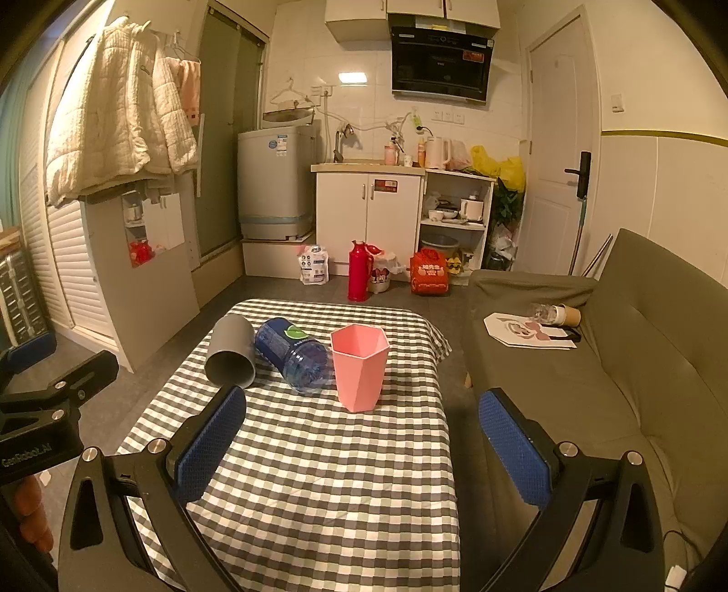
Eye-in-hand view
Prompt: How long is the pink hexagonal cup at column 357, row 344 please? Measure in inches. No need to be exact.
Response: My estimate is 4in.

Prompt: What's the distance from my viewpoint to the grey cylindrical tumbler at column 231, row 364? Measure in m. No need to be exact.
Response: The grey cylindrical tumbler at column 231, row 364 sits about 0.38m away.

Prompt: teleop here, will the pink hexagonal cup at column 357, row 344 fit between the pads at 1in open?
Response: Nope

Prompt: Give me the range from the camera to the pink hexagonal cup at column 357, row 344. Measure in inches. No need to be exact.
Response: Estimated at 13in.

